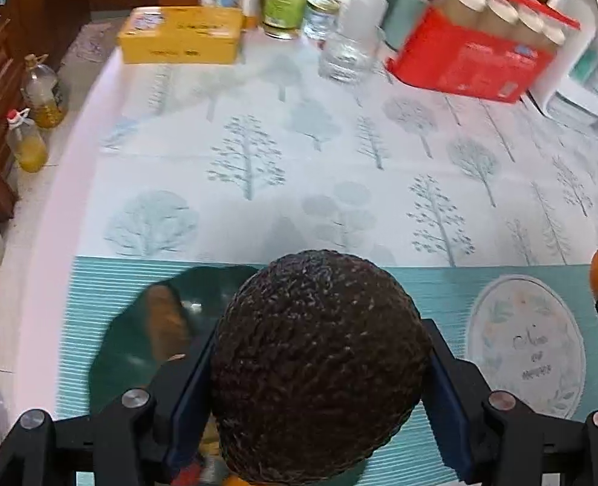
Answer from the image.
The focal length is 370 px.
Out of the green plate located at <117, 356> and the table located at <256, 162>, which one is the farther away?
the table

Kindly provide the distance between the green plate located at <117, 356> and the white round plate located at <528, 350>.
0.427m

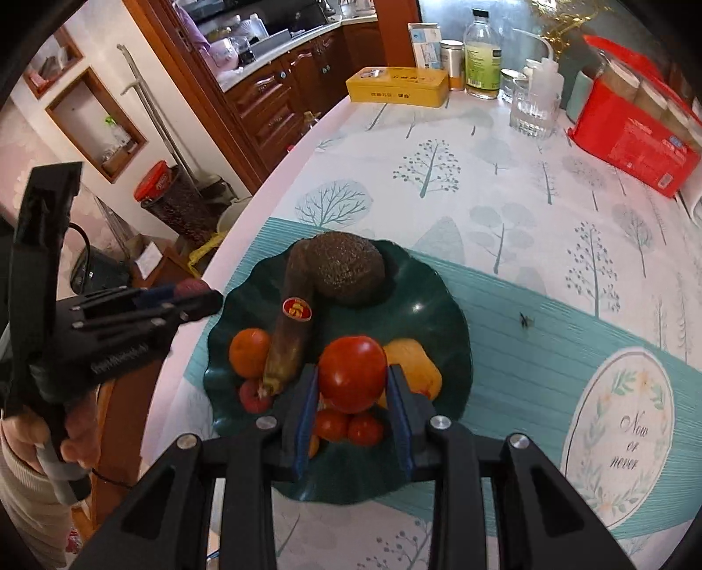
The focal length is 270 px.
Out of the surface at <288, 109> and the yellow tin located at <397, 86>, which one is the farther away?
the surface at <288, 109>

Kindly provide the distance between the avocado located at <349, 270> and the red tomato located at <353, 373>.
0.109m

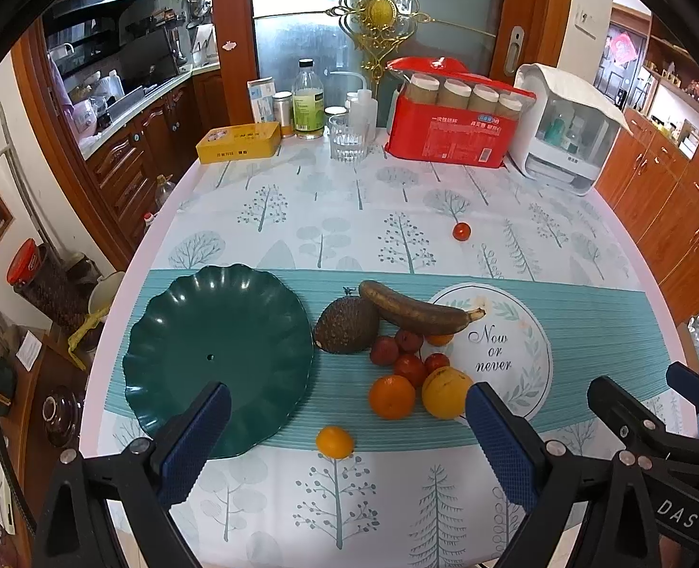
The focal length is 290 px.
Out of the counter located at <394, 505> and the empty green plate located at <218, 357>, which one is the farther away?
the empty green plate

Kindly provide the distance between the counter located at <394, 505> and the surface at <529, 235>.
0.490m

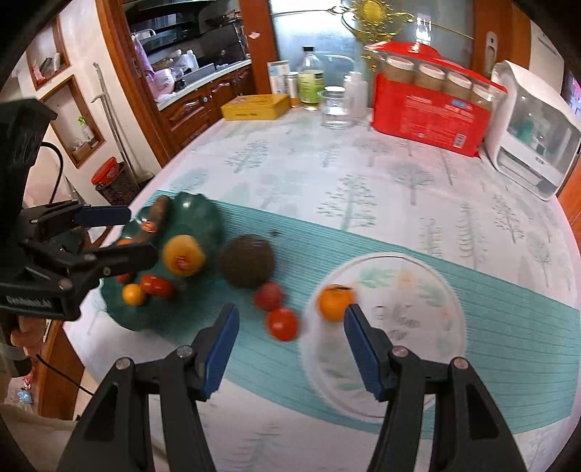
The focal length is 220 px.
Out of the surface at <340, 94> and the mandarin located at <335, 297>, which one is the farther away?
the surface at <340, 94>

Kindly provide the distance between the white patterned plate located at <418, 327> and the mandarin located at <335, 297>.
0.109m

